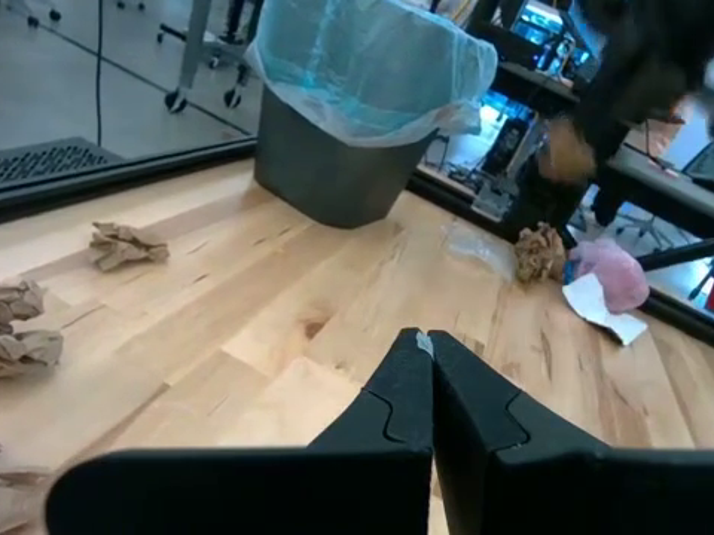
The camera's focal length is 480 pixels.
In this image, the depth of the surface at (601, 103) is roughly 0.38 meters.
Going straight from the surface at (628, 92) to the surface at (391, 355) covers 0.38 meters.
The 3D distance between the surface at (338, 45) and the surface at (612, 280) comes to 0.49 meters.
The surface at (601, 103) and the surface at (673, 390) sit about 0.35 meters from each other.
From the lens, the surface at (612, 280) is about 0.64 meters away.
From where the picture was taken, the surface at (500, 280) is about 0.60 meters away.
Of the surface at (628, 92) and the surface at (673, 390), the one nearer the lens is the surface at (628, 92).
